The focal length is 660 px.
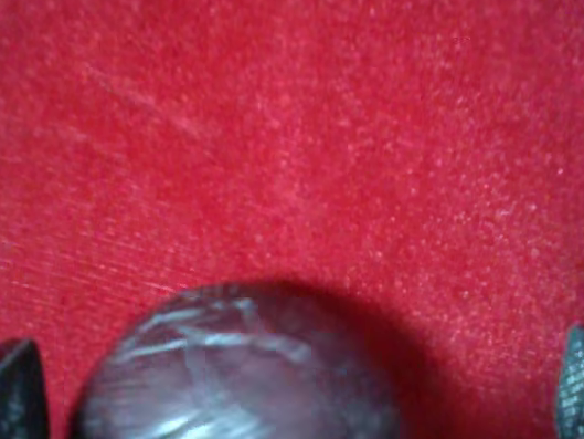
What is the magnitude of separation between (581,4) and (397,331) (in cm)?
7.5

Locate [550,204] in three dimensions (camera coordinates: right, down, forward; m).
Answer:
(0.053, -0.003, 0.138)

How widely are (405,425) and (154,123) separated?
88 mm

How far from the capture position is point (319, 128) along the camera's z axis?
0.137 meters

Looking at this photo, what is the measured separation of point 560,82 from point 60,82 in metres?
0.100

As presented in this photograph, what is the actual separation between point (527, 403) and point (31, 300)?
4.45 inches

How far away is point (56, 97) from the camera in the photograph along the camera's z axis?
0.450ft

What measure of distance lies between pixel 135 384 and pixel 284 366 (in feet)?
0.079

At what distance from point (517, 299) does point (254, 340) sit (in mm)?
64

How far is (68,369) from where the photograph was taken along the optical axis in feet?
0.507

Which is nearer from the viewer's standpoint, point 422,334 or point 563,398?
point 563,398

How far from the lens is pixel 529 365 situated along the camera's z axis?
148mm

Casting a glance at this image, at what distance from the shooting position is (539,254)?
0.141 metres

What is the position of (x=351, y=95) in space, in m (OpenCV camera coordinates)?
(0.012, -0.025, 0.134)

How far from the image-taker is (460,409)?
0.152 m

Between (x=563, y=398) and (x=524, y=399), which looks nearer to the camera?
(x=563, y=398)

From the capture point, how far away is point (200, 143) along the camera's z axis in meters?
0.138

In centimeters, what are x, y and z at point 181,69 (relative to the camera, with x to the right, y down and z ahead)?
(-2.2, -3.0, 13.4)

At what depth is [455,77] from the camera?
0.133 meters

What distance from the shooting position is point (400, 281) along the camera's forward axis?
0.144 meters

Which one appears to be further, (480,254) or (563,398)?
(480,254)
